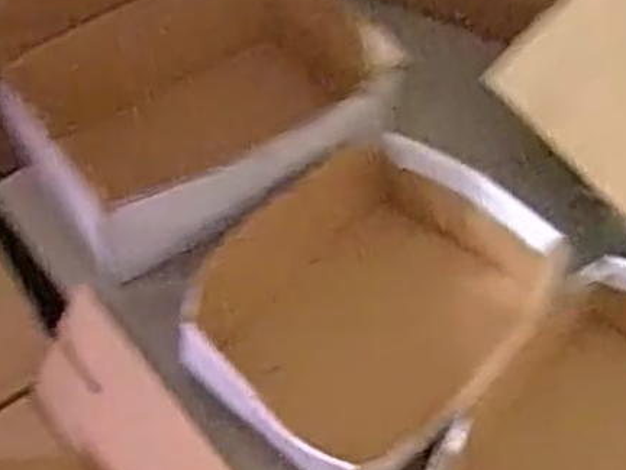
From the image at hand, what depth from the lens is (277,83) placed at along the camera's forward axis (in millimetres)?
911

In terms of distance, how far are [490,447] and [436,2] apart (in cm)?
45.1

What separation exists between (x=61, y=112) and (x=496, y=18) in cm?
43.3

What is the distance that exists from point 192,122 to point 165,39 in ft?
0.341

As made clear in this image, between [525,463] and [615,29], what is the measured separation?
0.321 metres

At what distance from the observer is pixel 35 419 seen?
27.32 inches

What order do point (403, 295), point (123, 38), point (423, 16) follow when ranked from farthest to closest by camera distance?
point (423, 16) > point (123, 38) > point (403, 295)

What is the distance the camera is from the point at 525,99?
2.471ft

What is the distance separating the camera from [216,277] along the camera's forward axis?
0.652 m

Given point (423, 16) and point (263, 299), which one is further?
point (423, 16)

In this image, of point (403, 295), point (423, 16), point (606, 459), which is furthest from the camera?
point (423, 16)

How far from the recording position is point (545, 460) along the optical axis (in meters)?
0.638

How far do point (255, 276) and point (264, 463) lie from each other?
0.430 ft

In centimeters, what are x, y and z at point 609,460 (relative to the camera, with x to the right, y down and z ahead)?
(19.2, 14.7, 63.4)

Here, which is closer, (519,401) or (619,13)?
(519,401)

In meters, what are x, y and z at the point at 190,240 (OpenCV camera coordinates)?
(-0.090, 0.004, 0.706)

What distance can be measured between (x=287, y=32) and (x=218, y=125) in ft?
0.383

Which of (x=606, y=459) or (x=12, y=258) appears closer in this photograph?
(x=606, y=459)

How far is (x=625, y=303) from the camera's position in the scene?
25.76 inches

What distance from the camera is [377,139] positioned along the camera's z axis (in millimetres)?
708

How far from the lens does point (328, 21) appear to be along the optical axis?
878mm

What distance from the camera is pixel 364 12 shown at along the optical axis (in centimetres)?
88.7

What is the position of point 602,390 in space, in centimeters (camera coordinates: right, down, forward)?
(19.1, 10.4, 65.1)
